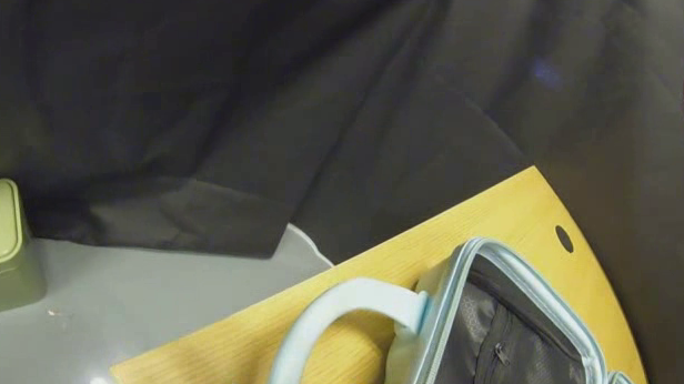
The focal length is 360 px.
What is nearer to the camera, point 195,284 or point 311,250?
point 195,284

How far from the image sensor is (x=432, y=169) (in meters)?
0.753

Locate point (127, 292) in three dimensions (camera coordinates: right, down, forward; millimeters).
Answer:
(-479, 240, 656)

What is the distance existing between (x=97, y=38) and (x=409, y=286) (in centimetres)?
44.2

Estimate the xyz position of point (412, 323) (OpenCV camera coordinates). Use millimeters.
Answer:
(38, 76, 171)

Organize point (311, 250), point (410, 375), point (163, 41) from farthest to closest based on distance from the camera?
point (311, 250)
point (163, 41)
point (410, 375)

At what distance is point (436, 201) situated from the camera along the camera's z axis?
30.21 inches

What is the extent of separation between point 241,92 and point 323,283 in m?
0.469

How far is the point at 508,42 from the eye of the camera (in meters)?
0.572

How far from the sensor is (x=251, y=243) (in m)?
0.834

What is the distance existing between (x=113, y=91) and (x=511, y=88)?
663 mm

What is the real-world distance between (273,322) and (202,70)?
0.445 m

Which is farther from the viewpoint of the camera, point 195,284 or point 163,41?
point 195,284

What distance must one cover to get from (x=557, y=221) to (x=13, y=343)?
1.107 meters

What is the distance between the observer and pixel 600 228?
54.4 cm

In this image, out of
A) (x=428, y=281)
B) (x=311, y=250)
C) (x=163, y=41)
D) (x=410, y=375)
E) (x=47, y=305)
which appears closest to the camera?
(x=410, y=375)

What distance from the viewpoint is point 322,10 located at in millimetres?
488

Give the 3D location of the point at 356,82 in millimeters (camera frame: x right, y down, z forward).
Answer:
(32, -241, 658)

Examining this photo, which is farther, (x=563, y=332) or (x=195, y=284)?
(x=195, y=284)

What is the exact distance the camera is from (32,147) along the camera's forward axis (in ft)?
1.217

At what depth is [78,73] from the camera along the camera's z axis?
0.331 meters

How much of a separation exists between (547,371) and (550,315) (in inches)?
2.00

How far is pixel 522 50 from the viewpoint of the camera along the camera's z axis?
56.3cm
